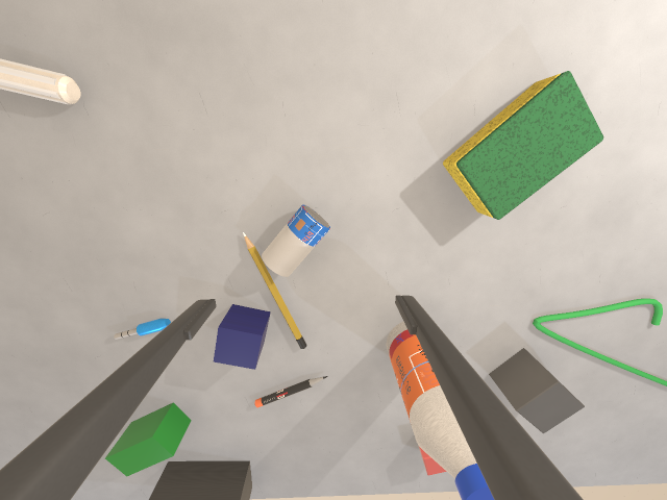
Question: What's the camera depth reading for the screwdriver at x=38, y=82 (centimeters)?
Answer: About 20.2 cm

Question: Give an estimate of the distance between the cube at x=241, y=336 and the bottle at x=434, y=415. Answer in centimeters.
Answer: About 17.5 cm

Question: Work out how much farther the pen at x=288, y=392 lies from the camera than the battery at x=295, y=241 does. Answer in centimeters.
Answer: About 8.6 cm

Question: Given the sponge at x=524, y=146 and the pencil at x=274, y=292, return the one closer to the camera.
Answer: The sponge

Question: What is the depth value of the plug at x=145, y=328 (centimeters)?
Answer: About 28.2 cm

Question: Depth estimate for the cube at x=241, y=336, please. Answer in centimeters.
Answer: About 25.5 cm

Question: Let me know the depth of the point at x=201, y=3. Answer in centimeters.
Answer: About 20.5 cm

